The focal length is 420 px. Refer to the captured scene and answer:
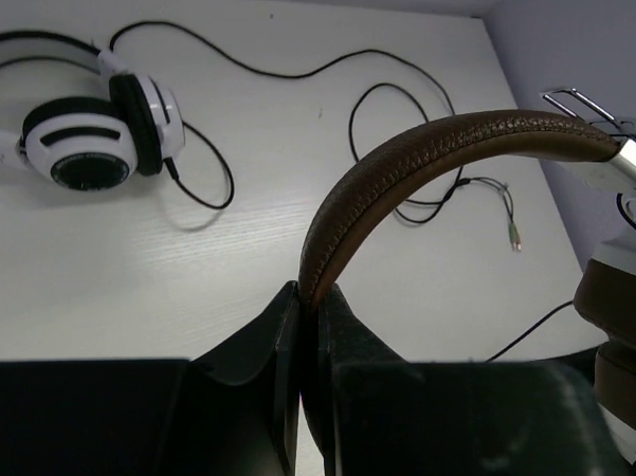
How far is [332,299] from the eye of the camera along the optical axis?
0.119m

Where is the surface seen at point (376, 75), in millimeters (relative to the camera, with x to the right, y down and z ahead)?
(94, -261, 664)

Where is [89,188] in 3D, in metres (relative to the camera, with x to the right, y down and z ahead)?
(-0.226, -0.049, 0.412)

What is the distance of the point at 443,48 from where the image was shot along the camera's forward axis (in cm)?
75.6

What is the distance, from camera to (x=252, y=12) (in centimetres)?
59.3

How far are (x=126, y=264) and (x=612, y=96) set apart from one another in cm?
78.0

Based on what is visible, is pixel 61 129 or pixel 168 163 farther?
pixel 168 163

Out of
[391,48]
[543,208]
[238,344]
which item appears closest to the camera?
[238,344]

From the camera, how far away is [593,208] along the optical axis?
0.733m

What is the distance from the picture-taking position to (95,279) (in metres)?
0.421

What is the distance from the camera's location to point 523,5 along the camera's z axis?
0.772 metres

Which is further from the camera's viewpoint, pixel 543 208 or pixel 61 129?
pixel 543 208

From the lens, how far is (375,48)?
679mm

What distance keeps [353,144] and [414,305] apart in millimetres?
248

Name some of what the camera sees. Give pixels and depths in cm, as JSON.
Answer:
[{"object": "brown-and-silver ear cup", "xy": [624, 300], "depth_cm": 14.8}]

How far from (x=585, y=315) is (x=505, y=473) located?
0.168 metres

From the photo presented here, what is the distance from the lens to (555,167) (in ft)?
2.547

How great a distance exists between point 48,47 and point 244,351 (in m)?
0.510
